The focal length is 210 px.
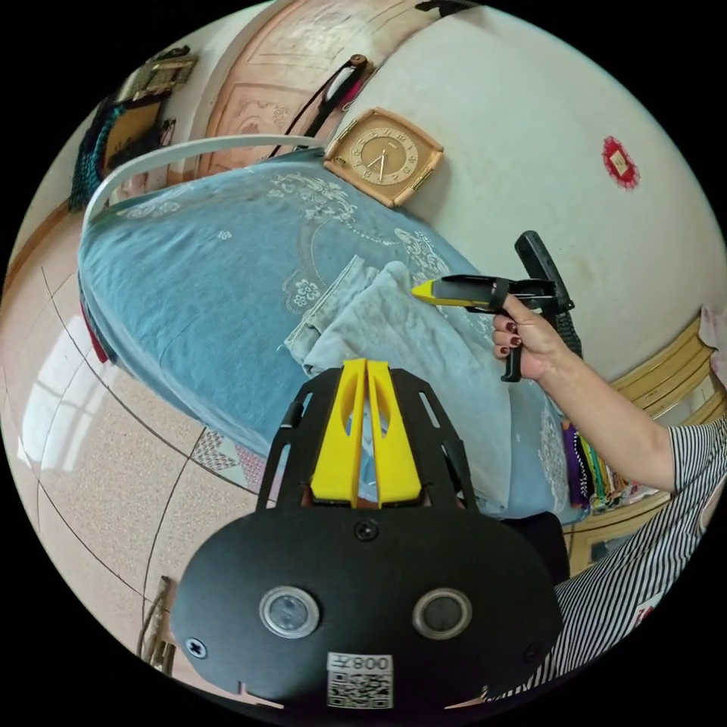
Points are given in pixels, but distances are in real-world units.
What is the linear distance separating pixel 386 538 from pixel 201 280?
0.323m

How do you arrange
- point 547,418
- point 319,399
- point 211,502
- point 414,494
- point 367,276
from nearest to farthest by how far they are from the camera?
point 414,494
point 319,399
point 367,276
point 211,502
point 547,418

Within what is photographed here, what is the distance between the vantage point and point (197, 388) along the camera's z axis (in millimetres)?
195

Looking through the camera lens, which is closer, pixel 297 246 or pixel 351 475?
pixel 351 475

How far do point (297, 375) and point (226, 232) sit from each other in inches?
11.18

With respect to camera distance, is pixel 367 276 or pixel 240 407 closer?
pixel 240 407

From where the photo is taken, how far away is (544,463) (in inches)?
19.77

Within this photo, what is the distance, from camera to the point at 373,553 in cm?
4.2

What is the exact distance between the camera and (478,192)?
64.2cm

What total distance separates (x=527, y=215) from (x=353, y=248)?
87.9cm

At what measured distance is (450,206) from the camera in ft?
2.407

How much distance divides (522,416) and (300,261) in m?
0.698

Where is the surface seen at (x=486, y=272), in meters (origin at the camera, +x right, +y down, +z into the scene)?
(0.605, -0.486, 0.898)

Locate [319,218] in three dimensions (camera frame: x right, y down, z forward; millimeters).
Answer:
(-108, -356, 421)

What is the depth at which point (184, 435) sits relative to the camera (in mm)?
557

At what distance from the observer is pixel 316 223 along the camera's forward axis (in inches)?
15.95

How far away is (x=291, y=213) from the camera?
0.377m

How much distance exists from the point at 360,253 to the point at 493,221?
76.8 cm

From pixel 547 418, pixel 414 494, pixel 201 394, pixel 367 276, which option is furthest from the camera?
pixel 547 418

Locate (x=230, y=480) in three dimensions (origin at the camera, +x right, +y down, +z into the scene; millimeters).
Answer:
(-461, 378, 585)

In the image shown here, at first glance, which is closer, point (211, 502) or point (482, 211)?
point (211, 502)

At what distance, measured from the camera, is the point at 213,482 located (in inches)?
21.83

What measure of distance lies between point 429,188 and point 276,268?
858 millimetres
